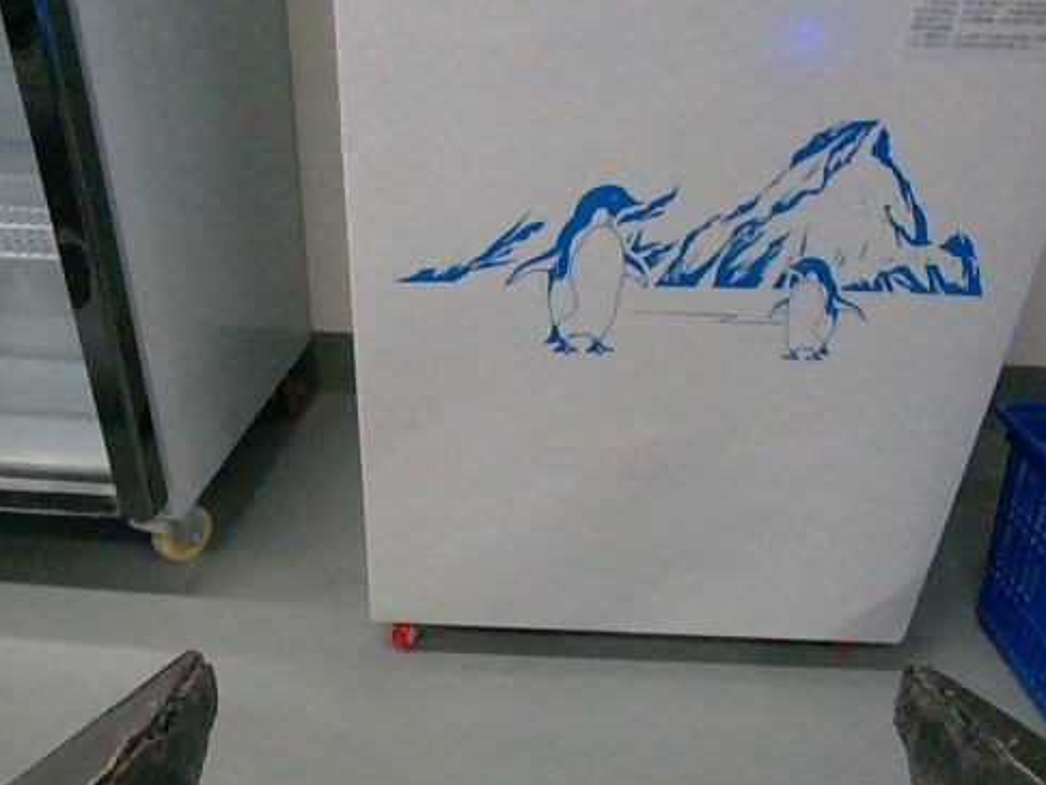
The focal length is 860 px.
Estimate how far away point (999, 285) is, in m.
0.619
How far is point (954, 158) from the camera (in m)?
0.578
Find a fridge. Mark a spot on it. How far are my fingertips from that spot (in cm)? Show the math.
Where the fingertips would meet: pixel (553, 692), depth ≈ 10.2 cm
Fridge: pixel (697, 244), depth ≈ 61.8 cm
Ahead = object depth − fingertip depth = 61.8 − 10.2 = 51.6 cm
Right of the fingertips ≈ 14.9 cm
Down from the fingertips ≈ -21.3 cm
Straight-line distance = √(ahead² + right² + down²) = √(51.6² + 14.9² + (-21.3)²) = 57.8 cm
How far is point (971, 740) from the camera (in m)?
0.086
